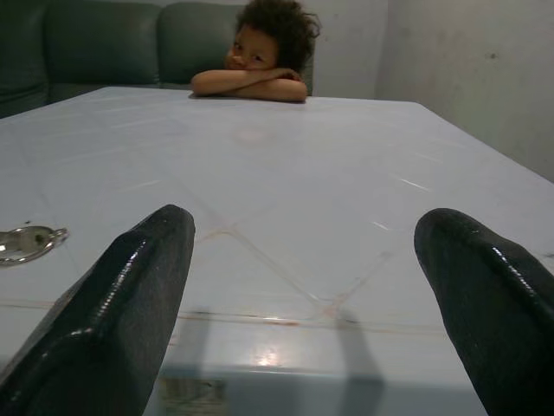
Of pixel (303,109) and the keys at (26,243), the camera is farther from pixel (303,109).
Pixel (337,224) has a depth from the camera of 304 millimeters.
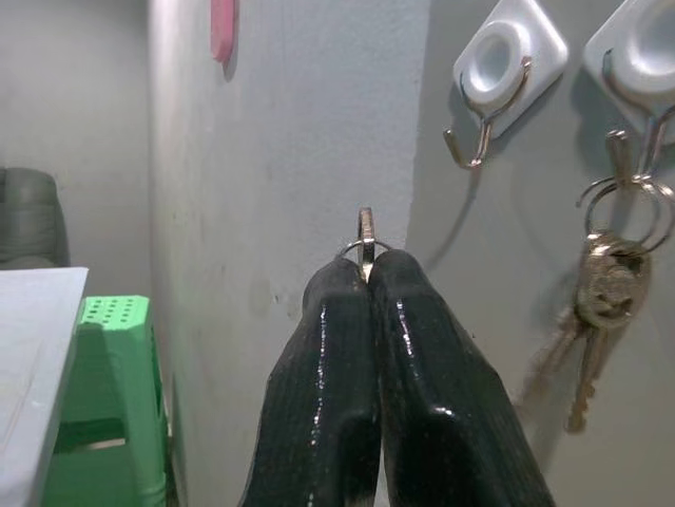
Of pixel (213,50) and the bare hook at (487,106), the camera is farther from pixel (213,50).
Pixel (657,374) has a depth from the camera of 109 millimeters.
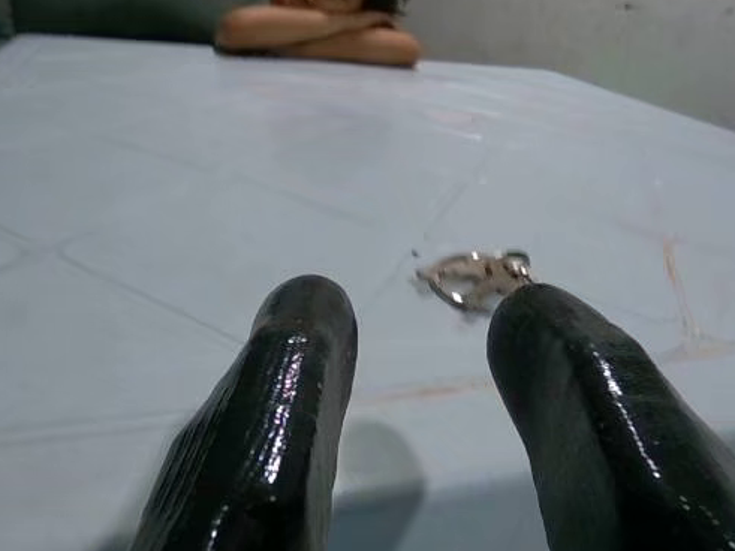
Of pixel (298,464) and the keys at (476,274), the camera is farther from the keys at (476,274).
Pixel (675,250) has a depth from the camera of 291 millimeters.
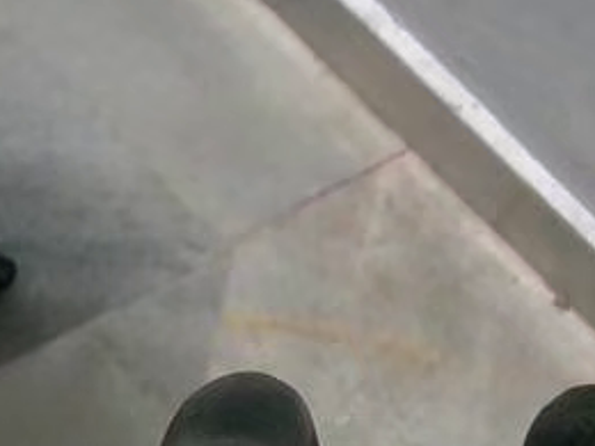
The floor at (374,321) has a depth from the camera of 711 millimeters.
